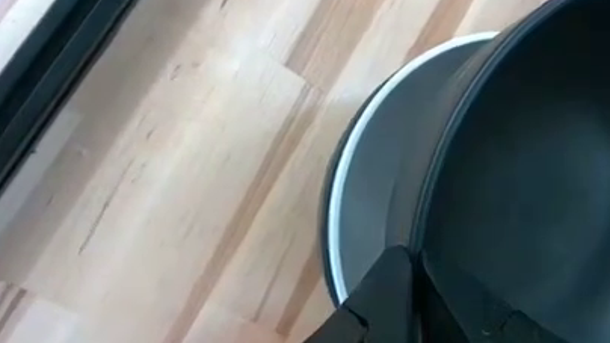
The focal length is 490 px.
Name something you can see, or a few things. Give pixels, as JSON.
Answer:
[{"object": "white plastic bowl", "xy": [376, 198]}]

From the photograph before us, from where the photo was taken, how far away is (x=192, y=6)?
249mm

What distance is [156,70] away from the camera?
244 millimetres

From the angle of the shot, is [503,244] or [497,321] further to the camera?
[503,244]

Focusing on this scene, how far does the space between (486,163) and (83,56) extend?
7.08 inches

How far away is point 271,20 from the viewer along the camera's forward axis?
0.839 ft

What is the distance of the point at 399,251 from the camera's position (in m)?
0.100

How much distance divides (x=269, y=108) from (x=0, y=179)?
11.8 cm

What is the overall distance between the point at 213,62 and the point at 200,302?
116 millimetres

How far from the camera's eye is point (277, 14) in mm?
257

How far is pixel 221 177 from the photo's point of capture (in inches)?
9.68

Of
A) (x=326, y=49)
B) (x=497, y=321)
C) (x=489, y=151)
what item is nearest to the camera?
(x=497, y=321)

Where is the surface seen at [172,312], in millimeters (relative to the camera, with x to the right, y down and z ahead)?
(-61, 66, 238)

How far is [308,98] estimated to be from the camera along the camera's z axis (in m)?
0.257

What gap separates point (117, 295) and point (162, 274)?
0.021 metres

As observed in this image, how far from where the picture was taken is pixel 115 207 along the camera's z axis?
0.236m

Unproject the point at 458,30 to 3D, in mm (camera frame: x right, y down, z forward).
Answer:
(89, -82, 277)

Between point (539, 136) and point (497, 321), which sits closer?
point (497, 321)
